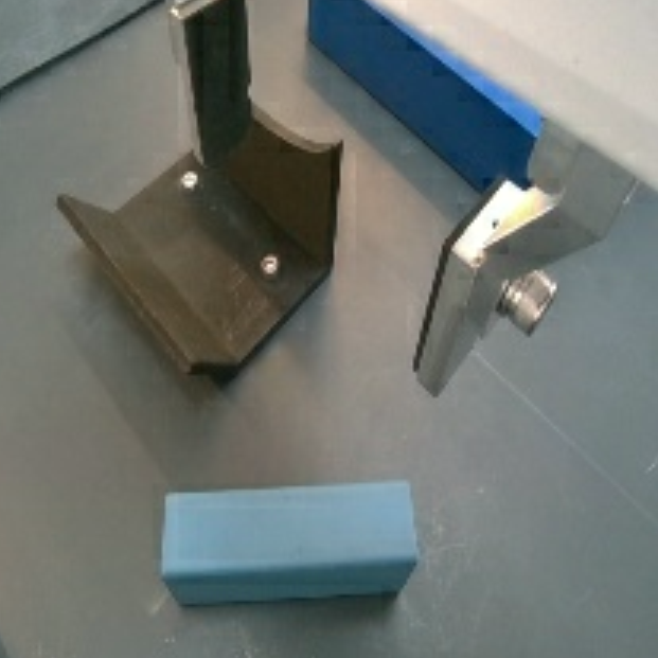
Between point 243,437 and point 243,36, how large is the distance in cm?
14.7

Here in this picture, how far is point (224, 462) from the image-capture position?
247 millimetres

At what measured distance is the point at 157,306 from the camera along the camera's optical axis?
0.25 metres

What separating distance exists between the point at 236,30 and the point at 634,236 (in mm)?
286

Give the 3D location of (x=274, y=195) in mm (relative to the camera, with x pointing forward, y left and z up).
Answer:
(298, 33, 60)

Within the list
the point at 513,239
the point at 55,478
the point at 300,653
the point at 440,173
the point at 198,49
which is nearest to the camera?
the point at 513,239

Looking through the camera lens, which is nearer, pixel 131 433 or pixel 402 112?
pixel 131 433

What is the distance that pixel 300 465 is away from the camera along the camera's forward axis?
0.819ft

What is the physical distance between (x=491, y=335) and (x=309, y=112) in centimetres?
18.1

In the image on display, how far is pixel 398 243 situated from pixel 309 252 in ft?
0.19

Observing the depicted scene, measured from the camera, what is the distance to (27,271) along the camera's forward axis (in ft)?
0.95

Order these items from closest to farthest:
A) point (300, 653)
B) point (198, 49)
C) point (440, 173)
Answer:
point (198, 49), point (300, 653), point (440, 173)

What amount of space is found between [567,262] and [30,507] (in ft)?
1.06

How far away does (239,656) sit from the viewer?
0.21 meters

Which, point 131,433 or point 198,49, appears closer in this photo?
point 198,49

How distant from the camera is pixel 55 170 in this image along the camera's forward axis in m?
0.33

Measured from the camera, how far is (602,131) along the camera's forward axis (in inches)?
2.46

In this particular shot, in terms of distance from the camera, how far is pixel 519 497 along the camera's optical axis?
250mm

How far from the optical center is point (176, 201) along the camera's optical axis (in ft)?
1.02

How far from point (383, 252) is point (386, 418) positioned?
0.285 feet

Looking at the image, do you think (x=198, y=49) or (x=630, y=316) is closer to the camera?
(x=198, y=49)

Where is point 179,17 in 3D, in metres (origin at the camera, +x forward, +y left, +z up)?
(0.146, 0.045, 0.070)

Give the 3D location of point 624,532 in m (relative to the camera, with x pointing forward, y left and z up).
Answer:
(0.246, -0.142, -0.074)
